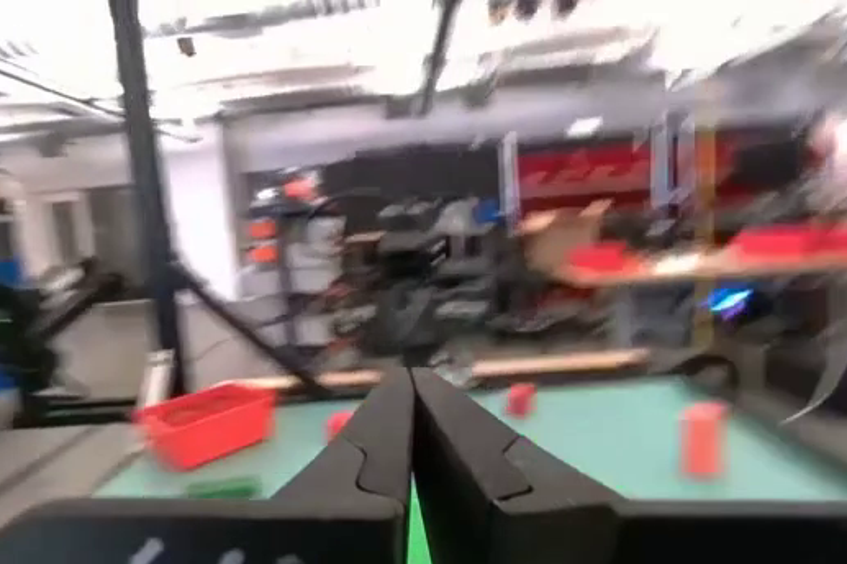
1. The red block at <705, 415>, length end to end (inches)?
2.7
